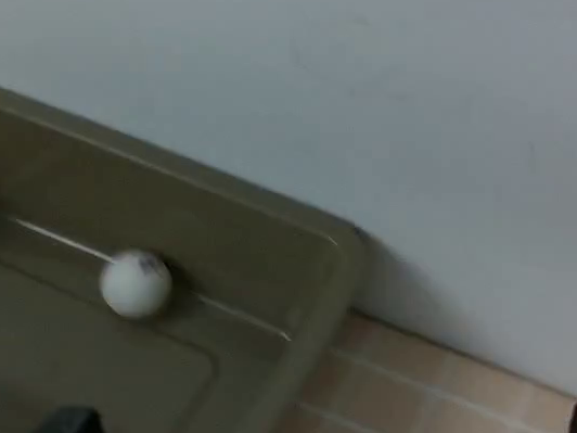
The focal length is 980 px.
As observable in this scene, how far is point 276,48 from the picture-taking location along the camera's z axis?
45.2 cm

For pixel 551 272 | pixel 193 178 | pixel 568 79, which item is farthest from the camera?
pixel 193 178

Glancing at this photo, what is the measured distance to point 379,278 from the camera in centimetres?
56.4

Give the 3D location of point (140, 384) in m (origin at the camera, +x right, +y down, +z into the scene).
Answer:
(-0.085, 0.096, 0.565)

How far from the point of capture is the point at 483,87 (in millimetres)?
414

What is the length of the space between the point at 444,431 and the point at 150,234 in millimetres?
206

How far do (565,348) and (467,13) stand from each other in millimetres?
227

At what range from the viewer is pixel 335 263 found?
0.515 meters

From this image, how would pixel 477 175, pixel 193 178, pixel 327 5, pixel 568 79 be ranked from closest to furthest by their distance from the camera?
1. pixel 568 79
2. pixel 327 5
3. pixel 477 175
4. pixel 193 178

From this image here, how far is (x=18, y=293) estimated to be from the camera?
601 mm

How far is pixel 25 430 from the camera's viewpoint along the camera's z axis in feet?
1.797

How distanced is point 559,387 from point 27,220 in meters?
0.343

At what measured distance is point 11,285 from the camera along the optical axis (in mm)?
604

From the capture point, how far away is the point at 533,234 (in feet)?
1.558

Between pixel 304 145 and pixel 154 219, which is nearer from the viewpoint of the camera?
pixel 304 145

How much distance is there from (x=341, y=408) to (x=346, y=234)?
0.107 metres

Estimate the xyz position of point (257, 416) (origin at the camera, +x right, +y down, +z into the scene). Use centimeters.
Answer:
(-1.4, 9.3, 45.8)

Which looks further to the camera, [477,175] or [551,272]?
[551,272]

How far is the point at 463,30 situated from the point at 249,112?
5.46 inches

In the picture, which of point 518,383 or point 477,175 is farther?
point 518,383

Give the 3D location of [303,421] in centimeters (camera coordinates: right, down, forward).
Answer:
(0.8, 11.5, 55.3)

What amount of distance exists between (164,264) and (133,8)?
0.174 meters

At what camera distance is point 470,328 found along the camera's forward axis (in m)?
0.561
